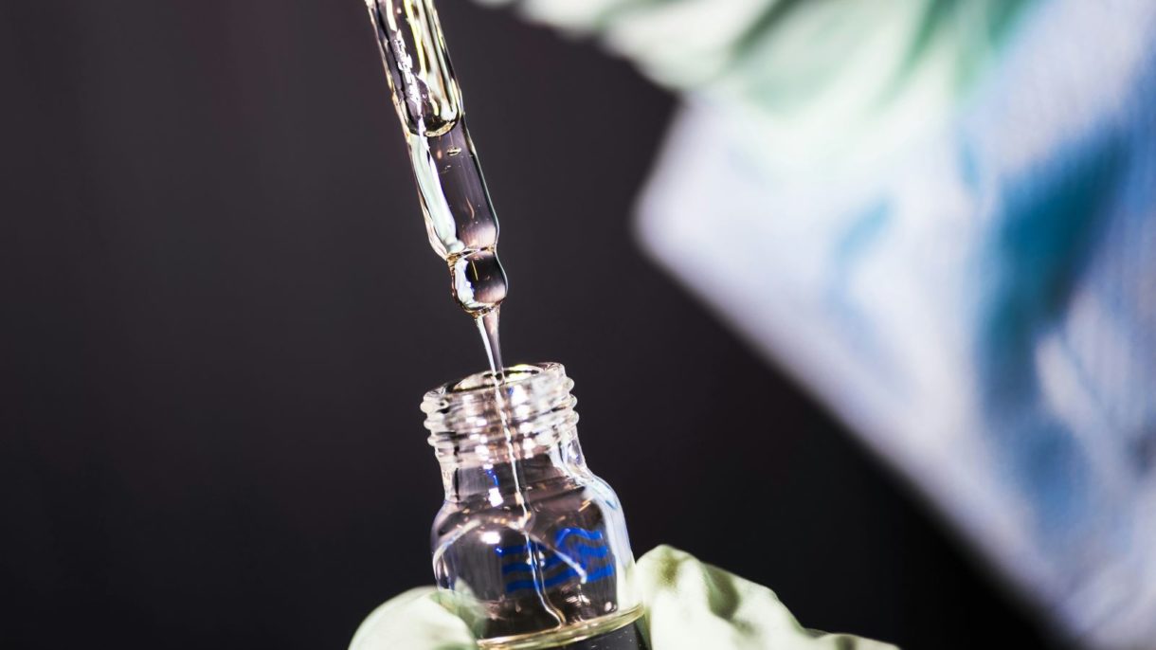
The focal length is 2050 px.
The image puts the vial opening at pixel x=500, y=412 at a depth of 6.1 inches.
The vial neck at pixel x=514, y=472 lies at roughly 6.1 inches from the camera.
The image puts the clear glass vial at pixel x=529, y=518 at a depth of 6.0 inches.
The distance from the vial opening at pixel x=500, y=412 to the clear glass vial at pixel x=529, y=518 is 0.3 inches.
Seen from the camera, the surface at x=517, y=490 lies at a depth of 6.1 inches.
As the crow flies, the surface at x=517, y=490 to the surface at x=480, y=257 is 0.8 inches.
The surface at x=480, y=257 is at a depth of 6.4 inches.
The distance from the camera to the surface at x=556, y=496 comes out to 6.1 inches.
